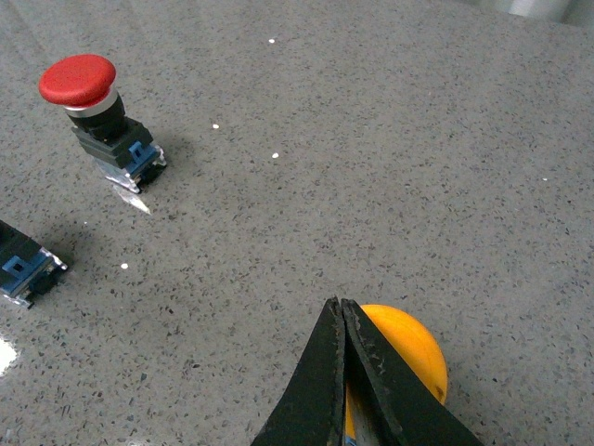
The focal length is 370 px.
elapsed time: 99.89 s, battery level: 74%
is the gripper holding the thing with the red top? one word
no
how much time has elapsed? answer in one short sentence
99.89 s have elapsed.
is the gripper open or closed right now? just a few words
closed, tips together
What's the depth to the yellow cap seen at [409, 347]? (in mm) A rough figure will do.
101 millimetres.
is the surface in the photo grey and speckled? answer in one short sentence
yes, the surface is grey with lots of little speckles.
